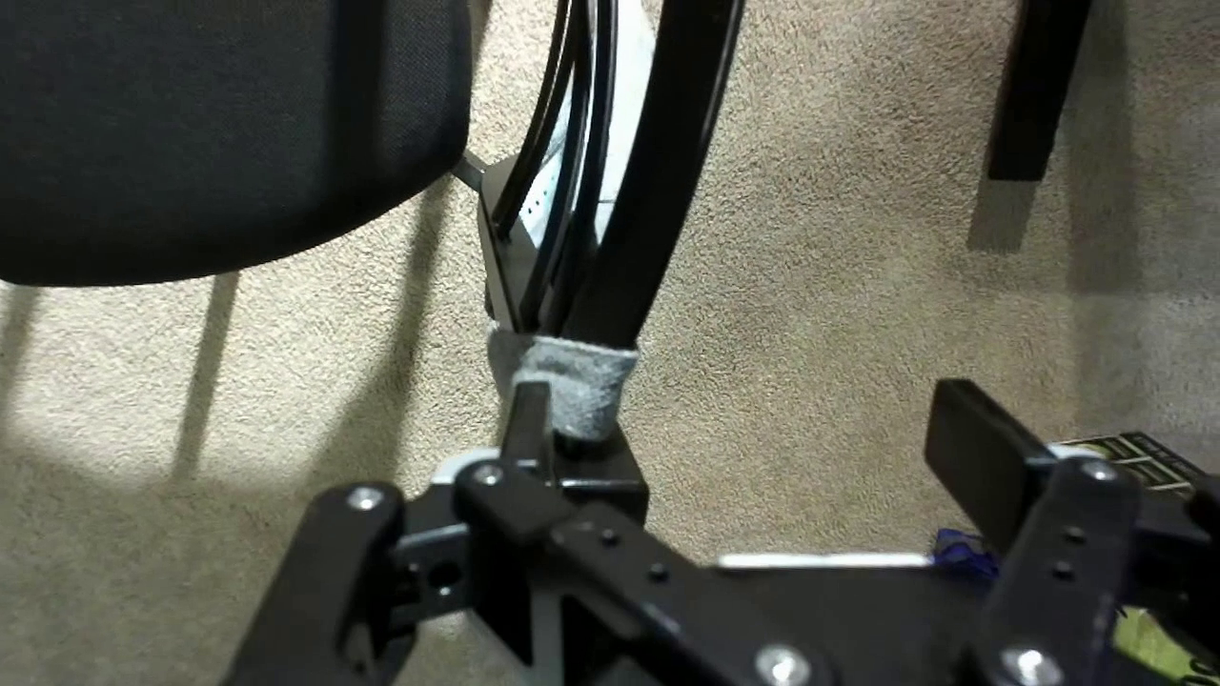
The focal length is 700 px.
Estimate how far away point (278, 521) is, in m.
1.206
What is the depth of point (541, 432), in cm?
13.2
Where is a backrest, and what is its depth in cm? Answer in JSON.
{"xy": [226, 125], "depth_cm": 52.8}
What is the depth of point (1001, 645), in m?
0.071
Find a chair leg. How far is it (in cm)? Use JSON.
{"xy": [1044, 50], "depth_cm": 93.4}
